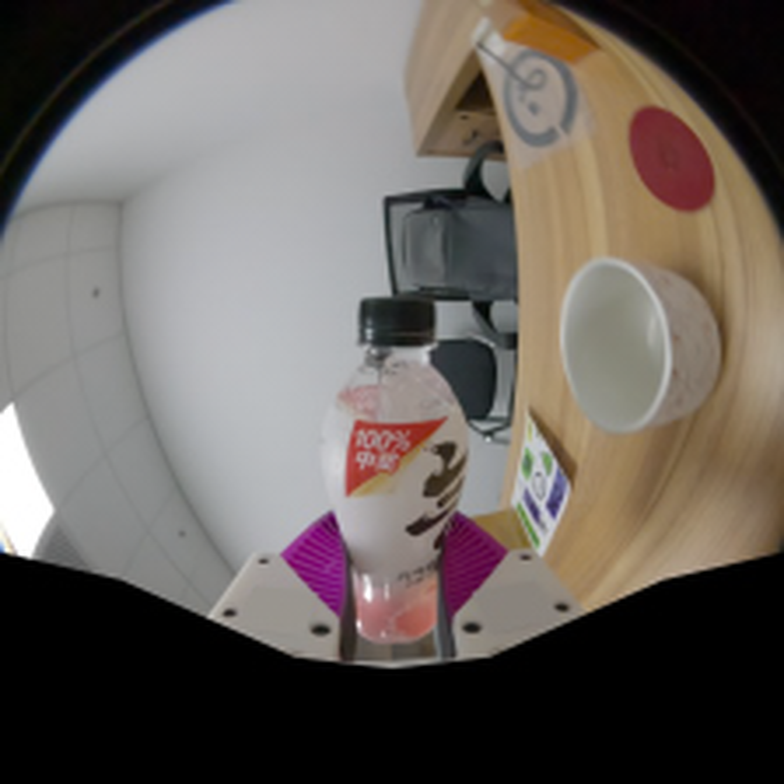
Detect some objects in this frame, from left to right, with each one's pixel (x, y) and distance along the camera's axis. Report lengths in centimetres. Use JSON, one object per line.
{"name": "black office chair", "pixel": [397, 208], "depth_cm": 97.5}
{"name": "black office chair", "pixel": [467, 365], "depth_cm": 127.2}
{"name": "colorful printed card", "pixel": [540, 488], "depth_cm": 37.5}

